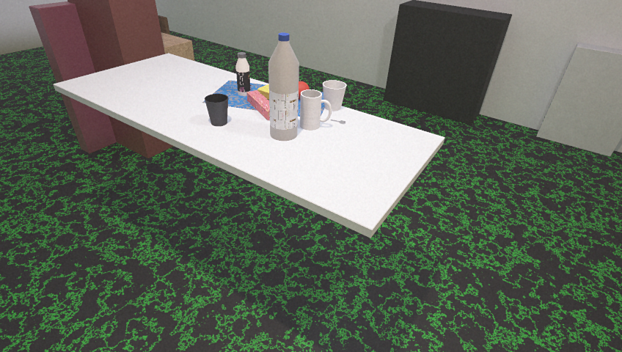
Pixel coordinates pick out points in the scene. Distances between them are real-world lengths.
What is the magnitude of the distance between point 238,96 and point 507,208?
70.52 inches

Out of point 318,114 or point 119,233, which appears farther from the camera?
point 119,233

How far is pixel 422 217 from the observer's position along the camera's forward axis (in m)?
2.150

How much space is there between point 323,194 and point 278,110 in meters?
0.317

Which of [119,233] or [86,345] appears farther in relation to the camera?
[119,233]

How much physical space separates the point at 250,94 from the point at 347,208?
67.2 cm

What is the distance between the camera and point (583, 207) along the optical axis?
7.520 ft

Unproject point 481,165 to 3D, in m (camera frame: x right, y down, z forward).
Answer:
(1.243, -0.078, 2.656)

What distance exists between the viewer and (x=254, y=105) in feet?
4.324

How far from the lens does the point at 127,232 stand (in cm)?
194.4

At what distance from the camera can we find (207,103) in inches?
45.24

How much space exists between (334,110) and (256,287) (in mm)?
904

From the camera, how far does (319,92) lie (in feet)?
3.887

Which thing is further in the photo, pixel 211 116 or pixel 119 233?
pixel 119 233

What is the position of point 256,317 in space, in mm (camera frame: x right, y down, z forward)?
(-235, 606, 1565)

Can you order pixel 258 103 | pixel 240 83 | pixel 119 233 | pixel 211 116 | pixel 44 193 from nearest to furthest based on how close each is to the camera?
pixel 211 116
pixel 258 103
pixel 240 83
pixel 119 233
pixel 44 193

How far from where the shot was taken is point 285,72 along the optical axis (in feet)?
3.333

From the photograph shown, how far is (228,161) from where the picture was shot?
1031 millimetres

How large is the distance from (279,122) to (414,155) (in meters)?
0.419

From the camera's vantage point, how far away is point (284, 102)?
1.067 metres

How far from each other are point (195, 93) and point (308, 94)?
1.616 ft

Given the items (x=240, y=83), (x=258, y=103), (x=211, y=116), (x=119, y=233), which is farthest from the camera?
(x=119, y=233)

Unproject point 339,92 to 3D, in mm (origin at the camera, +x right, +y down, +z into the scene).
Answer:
(102, -295, 1289)
